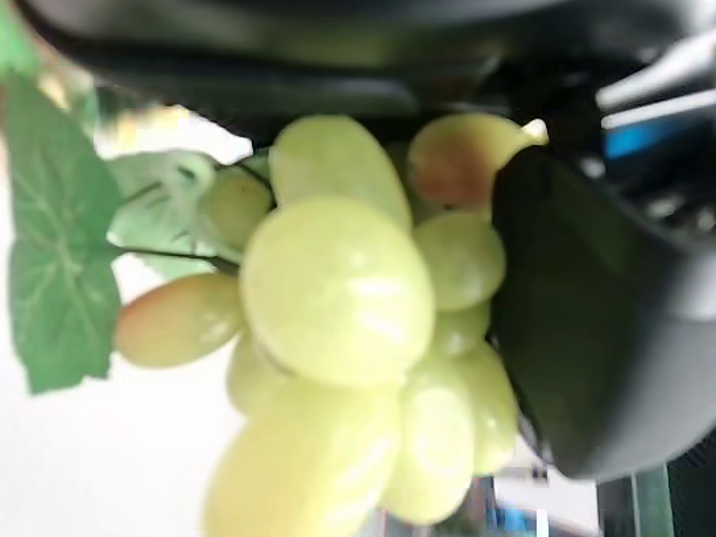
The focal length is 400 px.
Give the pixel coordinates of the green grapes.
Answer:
(347, 350)

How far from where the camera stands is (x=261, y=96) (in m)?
0.061

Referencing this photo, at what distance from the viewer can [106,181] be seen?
3.08 inches

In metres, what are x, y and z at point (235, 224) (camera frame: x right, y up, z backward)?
(-0.022, 0.008, -0.074)

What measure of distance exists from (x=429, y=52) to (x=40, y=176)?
0.242ft

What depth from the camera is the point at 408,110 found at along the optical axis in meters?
0.066

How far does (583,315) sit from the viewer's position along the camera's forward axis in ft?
0.190

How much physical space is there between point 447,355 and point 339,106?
4.6cm

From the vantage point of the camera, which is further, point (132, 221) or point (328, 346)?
point (132, 221)

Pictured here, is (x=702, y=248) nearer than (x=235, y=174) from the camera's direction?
Yes

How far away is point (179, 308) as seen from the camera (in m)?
0.075

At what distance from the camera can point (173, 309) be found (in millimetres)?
75

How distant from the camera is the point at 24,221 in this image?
0.257 feet

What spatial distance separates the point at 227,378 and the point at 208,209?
0.031 meters

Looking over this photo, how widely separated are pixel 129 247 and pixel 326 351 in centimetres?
5.1

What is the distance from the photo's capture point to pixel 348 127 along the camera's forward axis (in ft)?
0.210

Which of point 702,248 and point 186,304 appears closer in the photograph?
point 702,248

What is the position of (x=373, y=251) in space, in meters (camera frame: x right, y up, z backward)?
(0.002, 0.002, -0.052)
